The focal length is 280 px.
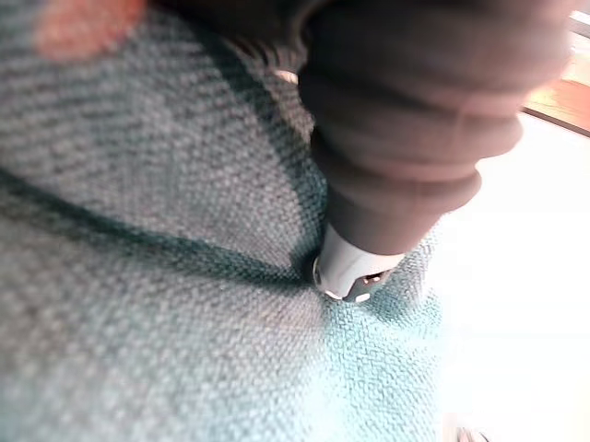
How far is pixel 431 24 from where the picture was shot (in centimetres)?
8.8

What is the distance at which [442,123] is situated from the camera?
4.40 inches

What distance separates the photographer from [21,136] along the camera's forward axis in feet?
0.39

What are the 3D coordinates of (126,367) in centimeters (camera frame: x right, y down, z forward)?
(-7.6, 6.0, 12.0)

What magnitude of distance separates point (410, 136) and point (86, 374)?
0.16 m

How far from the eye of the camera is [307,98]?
12.3 centimetres

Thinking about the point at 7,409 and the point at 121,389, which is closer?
the point at 7,409

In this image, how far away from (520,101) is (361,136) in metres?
0.06

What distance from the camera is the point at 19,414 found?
0.294 feet

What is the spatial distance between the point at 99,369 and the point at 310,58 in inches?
6.03

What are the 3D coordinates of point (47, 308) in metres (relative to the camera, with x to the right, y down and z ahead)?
(-0.098, 0.031, 0.107)

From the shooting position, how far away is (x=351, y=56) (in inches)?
4.11

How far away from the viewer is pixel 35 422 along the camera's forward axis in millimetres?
92

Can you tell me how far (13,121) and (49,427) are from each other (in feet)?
0.40

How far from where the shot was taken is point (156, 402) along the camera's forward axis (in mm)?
117

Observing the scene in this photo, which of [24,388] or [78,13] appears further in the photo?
[78,13]

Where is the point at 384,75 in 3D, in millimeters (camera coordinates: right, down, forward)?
(30, -56, 103)

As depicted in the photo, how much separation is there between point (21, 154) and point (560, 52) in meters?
0.21

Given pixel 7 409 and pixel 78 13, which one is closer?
pixel 7 409

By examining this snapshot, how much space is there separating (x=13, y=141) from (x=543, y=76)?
20.9 cm

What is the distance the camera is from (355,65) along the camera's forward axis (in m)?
0.11
